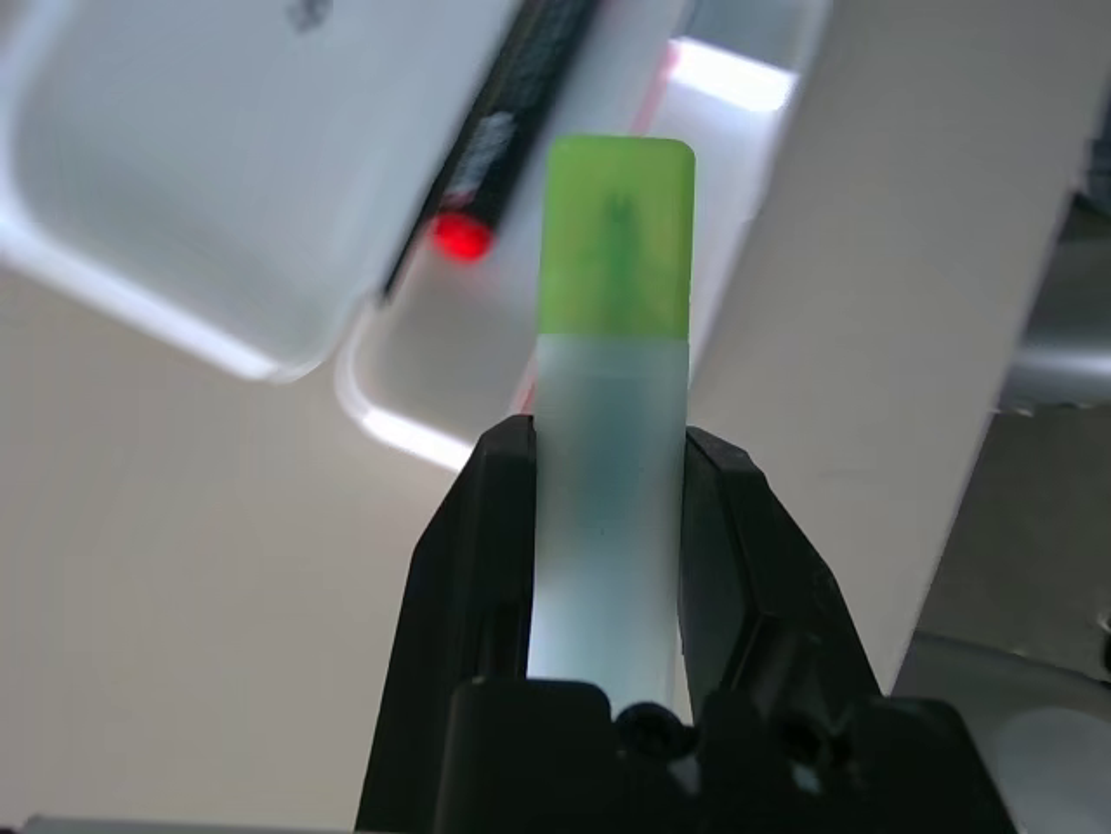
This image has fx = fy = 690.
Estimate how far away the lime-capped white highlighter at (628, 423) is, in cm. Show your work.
True size ≈ 2.2 cm
Edge pixels: (534, 420), (684, 426)
Apparent size = √((684 - 534)² + (426 - 420)²) = 150 px
Distance from the camera = focal length · true size / apparent size = 690 · 2.2 / 150 = 10.1 cm
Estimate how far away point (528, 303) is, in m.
0.199
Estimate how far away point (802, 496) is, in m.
0.186
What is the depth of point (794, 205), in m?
0.206
